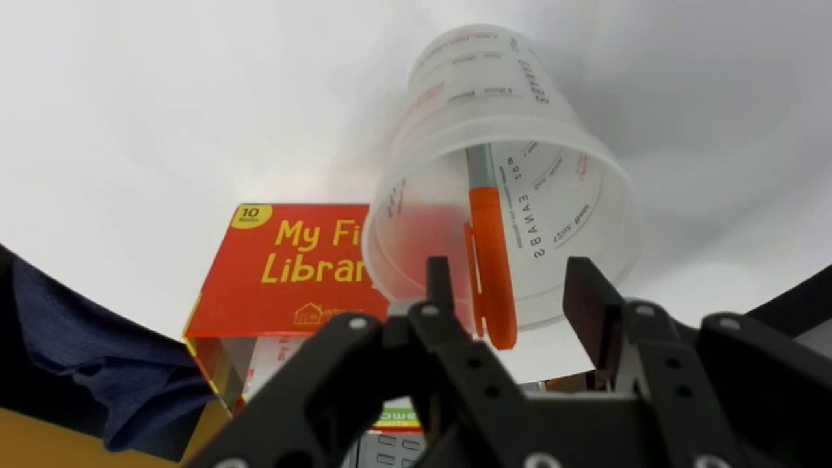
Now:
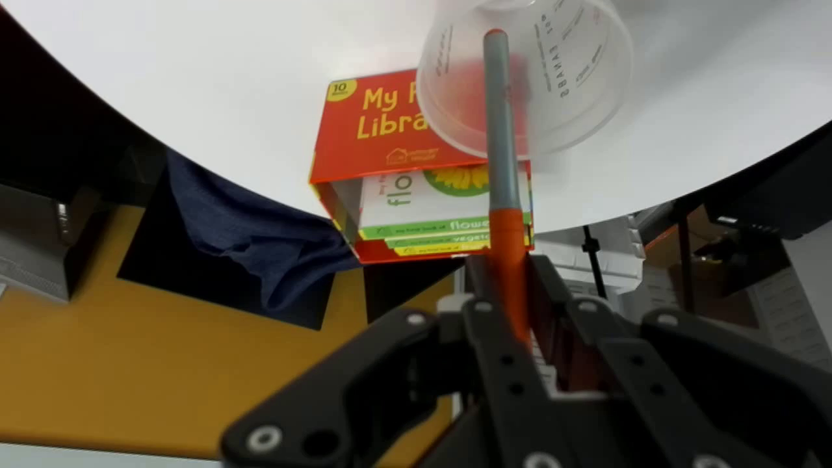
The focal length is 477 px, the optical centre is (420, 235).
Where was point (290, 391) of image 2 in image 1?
on the gripper
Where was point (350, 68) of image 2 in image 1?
[266, 190]
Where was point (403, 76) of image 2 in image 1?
[332, 210]
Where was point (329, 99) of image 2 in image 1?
[234, 225]
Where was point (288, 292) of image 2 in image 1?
[142, 428]
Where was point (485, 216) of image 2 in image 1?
hidden
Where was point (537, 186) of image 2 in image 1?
hidden
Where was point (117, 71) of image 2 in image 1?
out of view
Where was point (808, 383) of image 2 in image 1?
on the gripper
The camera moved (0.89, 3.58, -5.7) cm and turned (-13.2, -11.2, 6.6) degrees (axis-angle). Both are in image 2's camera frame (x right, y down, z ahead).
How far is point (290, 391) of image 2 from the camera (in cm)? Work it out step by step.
Match in image 1: it moves with the camera, so can't triangulate
Depth ~ 9.5 cm
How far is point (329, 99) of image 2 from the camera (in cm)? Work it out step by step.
Match in image 1: (234, 225)
Lens distortion: small
Corrected for the turn = (234, 225) rotated by (13.2, 11.2, -6.6) degrees = (326, 132)
Parallax in y = 132 - 99 = 33 px
Pixels from centre = 132 - 235 = -103 px
Depth = (focal length * move down - pixels from centre * move ahead) / parallax = (477 * 3.58 - (-103) * (-5.7)) / 33 = (1707.66 - 587.1) / 33 = 1120.56 / 33 = 34.0 cm
